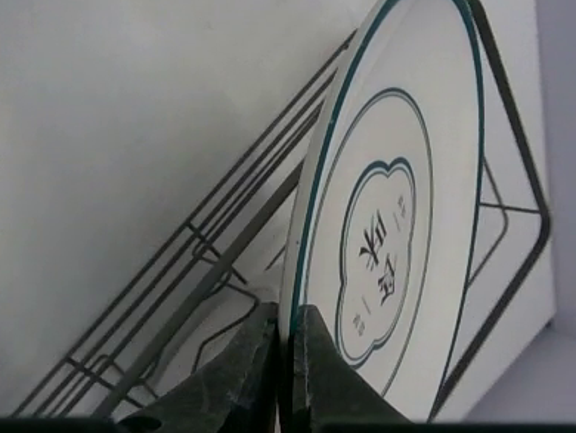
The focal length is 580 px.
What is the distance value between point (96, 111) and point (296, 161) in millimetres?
155

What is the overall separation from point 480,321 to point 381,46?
0.562m

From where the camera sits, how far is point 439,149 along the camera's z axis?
23.1 cm

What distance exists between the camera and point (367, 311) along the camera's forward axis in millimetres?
201

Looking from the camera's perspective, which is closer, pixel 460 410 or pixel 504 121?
pixel 504 121

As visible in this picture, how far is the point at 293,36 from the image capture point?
418 millimetres

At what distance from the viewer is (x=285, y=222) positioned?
1.466 ft

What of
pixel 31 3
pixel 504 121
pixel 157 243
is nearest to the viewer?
pixel 31 3

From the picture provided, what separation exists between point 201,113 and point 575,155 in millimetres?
485

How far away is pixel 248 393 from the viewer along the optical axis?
0.286 feet

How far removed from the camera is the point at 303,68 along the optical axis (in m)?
0.429

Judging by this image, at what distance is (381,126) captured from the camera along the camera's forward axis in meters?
0.189

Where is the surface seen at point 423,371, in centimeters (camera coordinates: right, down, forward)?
(6.0, 6.9, 25.1)

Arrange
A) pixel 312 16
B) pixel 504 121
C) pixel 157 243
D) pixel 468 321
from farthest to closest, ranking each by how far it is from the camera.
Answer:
pixel 468 321, pixel 504 121, pixel 312 16, pixel 157 243

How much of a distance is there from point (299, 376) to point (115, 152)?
289mm

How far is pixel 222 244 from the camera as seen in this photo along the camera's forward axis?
41.5 cm

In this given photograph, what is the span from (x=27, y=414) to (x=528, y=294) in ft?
1.983

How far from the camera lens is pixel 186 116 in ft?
1.244

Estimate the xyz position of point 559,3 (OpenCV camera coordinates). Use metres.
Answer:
(0.278, -0.218, 0.589)

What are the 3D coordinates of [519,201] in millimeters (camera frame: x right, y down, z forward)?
(268, -17, 661)

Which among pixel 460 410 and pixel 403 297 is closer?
pixel 403 297

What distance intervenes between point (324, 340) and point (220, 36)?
308 mm

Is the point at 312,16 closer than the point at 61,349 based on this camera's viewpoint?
No
